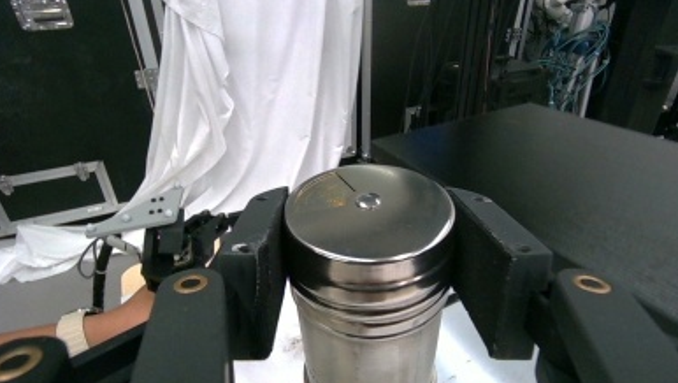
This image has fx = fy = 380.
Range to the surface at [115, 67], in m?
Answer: Close to 1.472 metres.
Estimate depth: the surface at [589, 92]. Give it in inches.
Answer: That's 83.5 inches.
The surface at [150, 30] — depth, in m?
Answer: That's 1.459 metres.
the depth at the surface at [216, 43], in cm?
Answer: Looks like 151.3 centimetres.
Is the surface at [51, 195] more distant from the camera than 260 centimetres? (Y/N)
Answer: N
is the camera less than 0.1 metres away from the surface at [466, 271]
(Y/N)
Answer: Y
